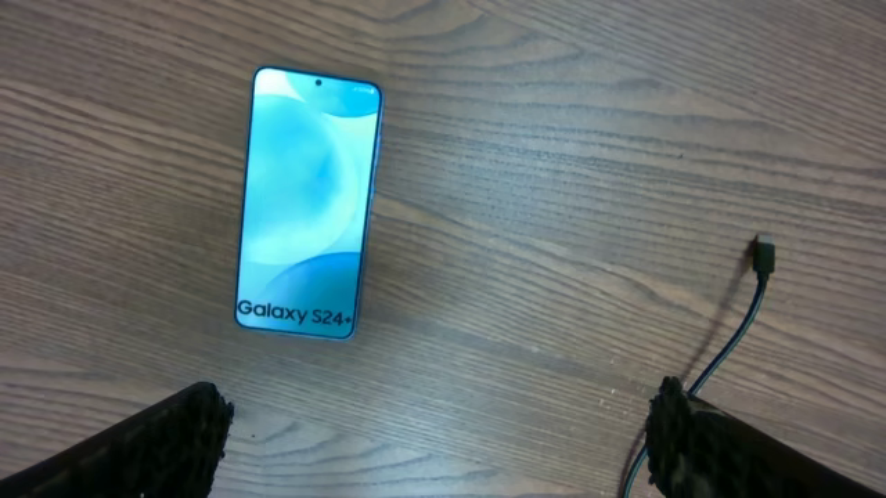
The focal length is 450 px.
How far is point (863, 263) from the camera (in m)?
0.314
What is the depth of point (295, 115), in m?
0.259
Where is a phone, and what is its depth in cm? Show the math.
Location: (314, 118)
Opposite edges: (291, 334), (320, 75)
Span in pixels = √((320 - 291)² + (334 - 75)²) = 261 px
True span ≈ 15.6 cm
Distance = focal length · true span / span in pixels = 450 · 15.6 / 261 = 26.9 cm
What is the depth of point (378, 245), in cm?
28.4
